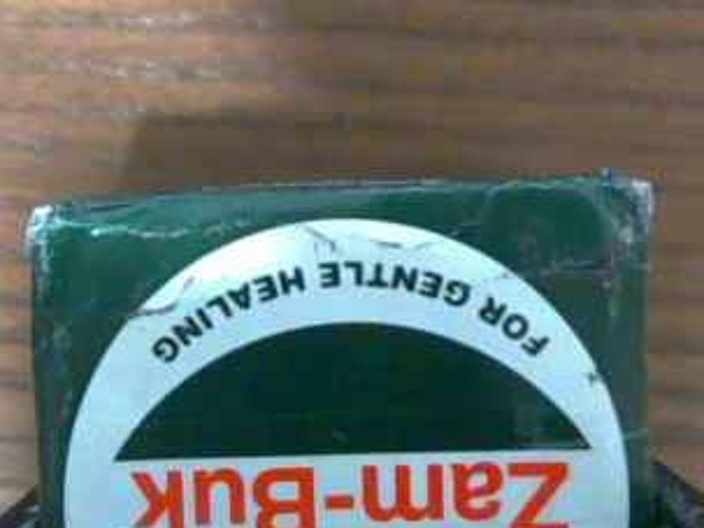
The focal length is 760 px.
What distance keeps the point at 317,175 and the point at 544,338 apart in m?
0.044

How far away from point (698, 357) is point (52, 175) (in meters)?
0.094

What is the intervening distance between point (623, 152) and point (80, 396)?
78 mm

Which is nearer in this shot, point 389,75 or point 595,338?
point 595,338

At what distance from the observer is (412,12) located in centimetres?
10.5

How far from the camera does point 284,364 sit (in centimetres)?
7.2

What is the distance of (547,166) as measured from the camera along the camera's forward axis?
0.106 m

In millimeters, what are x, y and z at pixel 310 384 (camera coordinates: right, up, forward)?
(-4, -12, 72)

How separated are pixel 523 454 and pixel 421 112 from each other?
51 millimetres

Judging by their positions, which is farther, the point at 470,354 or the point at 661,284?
the point at 661,284

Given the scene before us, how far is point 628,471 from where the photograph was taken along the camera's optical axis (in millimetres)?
73

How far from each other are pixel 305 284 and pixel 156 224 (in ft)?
0.051

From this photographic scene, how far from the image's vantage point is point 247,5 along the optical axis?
0.343 ft

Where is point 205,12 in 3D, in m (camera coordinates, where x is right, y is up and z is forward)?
(-0.021, 0.035, 0.104)

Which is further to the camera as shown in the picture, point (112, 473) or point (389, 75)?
point (389, 75)

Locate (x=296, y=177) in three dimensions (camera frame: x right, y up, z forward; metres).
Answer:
(-0.008, 0.012, 0.105)

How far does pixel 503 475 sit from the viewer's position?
0.239 feet

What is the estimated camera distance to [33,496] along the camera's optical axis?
0.077m

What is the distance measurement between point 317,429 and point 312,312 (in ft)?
0.036

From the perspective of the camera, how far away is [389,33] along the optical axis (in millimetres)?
105

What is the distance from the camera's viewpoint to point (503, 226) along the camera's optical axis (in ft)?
0.238
